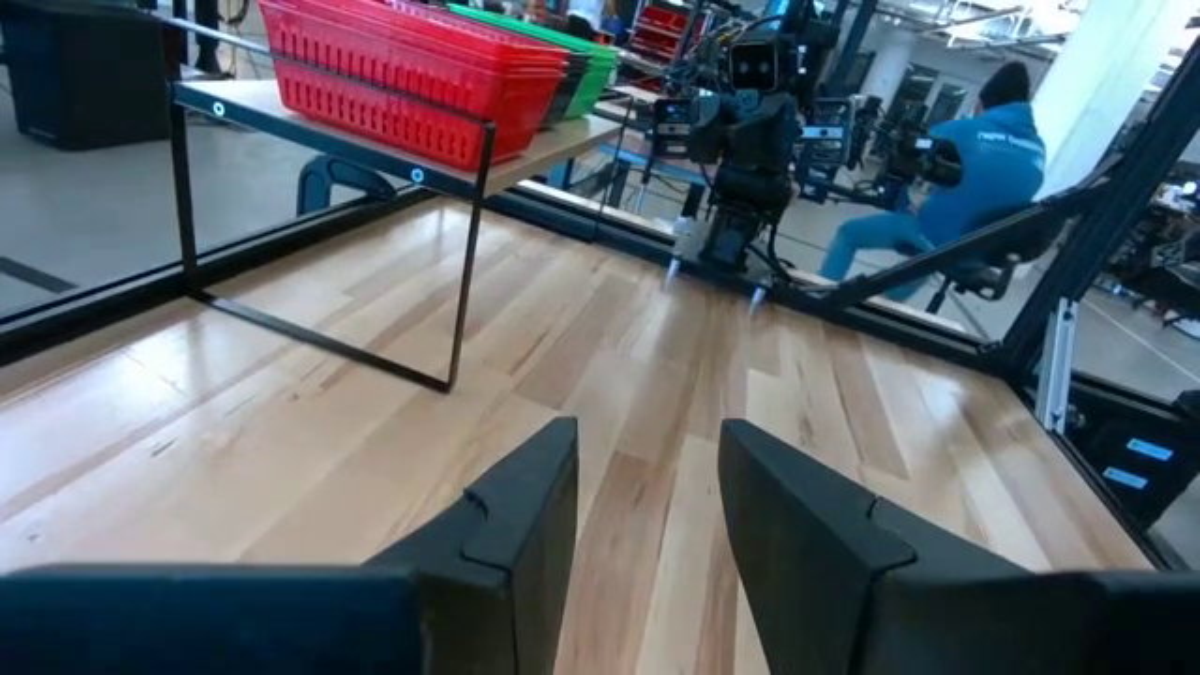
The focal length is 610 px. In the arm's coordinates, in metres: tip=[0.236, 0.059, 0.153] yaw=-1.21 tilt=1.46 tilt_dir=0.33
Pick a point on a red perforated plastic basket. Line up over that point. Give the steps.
Red perforated plastic basket: at (477, 72)
Where the gripper would land: below the image
Gap right in the image ≈ -0.087 m
Gap up in the image ≈ 0.246 m
Image right, in the arm's axes = (cos(yaw), sin(yaw)) = (cos(-1.21), sin(-1.21)) = (0.353, -0.936)
Image up, in the arm's axes = (-sin(yaw), cos(yaw)) = (0.936, 0.353)
Move = gap right * image right + gap up * image up = -0.087 * (0.353, -0.936) + 0.246 * (0.936, 0.353) = (0.200, 0.168) m
Target = tip + move = (0.236, 0.059) + (0.200, 0.168) = (0.436, 0.227) m
Distance to move = sqrt(0.200^2 + 0.168^2) = 0.261 m
Lined up before the move (within 0.02 m)? 0.261 >= 0.02, so no
